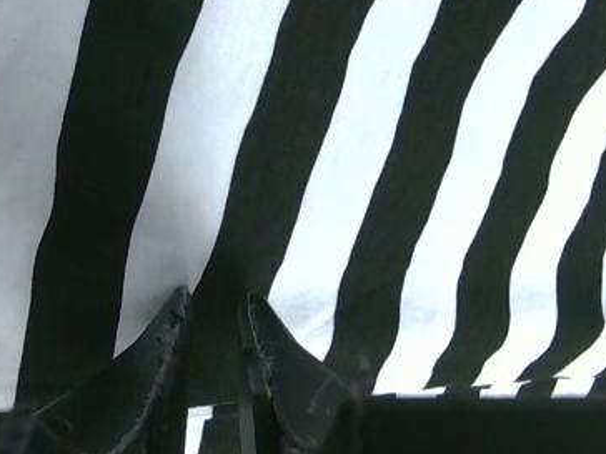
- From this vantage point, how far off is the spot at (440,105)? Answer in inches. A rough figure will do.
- Approx. 6 inches
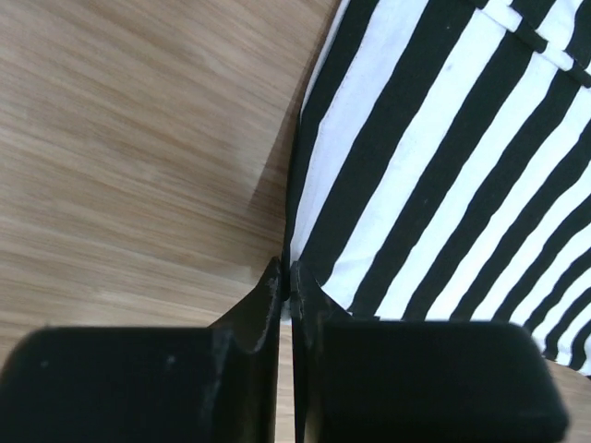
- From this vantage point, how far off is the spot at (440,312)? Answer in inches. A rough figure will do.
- Approx. 8 inches
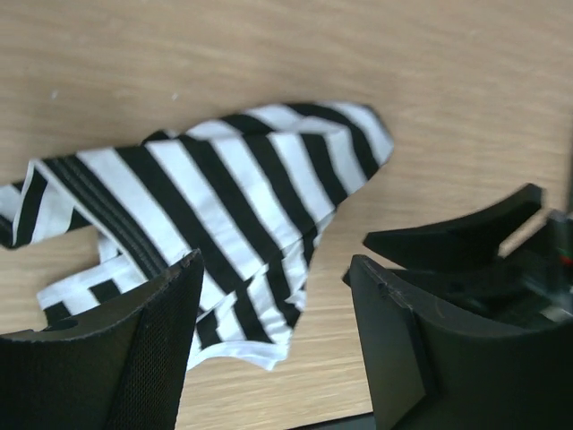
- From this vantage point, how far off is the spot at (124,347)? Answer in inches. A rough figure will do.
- Approx. 3 inches
